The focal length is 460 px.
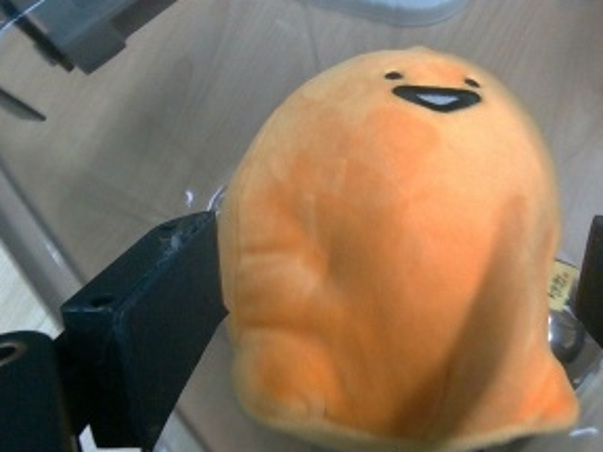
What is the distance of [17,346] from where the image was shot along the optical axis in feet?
0.23

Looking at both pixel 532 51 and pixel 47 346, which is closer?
pixel 47 346

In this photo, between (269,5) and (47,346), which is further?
(269,5)

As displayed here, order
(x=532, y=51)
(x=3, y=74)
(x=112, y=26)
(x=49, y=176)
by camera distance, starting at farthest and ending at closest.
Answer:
(x=3, y=74)
(x=49, y=176)
(x=532, y=51)
(x=112, y=26)

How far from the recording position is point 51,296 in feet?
0.83

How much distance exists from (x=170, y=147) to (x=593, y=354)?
24.5 cm

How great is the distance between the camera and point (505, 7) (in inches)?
9.99

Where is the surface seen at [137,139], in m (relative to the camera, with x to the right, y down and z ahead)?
(-0.091, -0.049, 0.269)

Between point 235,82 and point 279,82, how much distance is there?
0.03 meters

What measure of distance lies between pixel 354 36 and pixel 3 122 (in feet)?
0.69

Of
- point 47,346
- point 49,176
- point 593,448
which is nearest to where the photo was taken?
point 47,346

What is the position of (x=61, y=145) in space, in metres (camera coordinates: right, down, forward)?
(-0.135, -0.046, 0.276)

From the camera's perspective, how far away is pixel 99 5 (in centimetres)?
15.8

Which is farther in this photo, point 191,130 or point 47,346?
point 191,130

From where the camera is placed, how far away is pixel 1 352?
0.07 meters

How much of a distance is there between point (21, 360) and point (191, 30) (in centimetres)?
25.7

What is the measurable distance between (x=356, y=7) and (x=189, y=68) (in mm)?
106

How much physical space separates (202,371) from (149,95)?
159mm

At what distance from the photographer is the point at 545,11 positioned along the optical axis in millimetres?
249

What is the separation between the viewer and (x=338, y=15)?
0.27 meters

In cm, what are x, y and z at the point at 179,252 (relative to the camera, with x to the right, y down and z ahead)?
(-2.2, 0.5, 8.7)

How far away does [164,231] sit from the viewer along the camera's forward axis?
0.313 ft

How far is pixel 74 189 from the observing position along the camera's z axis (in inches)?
10.53
